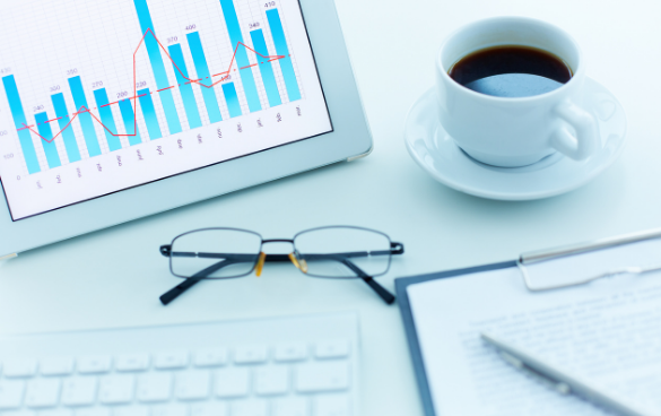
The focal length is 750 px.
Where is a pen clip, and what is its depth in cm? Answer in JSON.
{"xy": [536, 373], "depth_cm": 36.7}
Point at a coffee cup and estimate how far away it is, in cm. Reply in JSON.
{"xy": [516, 114], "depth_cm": 40.9}
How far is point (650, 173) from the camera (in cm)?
45.7
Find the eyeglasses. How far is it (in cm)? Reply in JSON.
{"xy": [305, 256], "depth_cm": 44.2}
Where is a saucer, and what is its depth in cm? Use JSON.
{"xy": [513, 178], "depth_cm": 44.7}
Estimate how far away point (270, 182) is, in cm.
49.1
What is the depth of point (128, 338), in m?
0.410
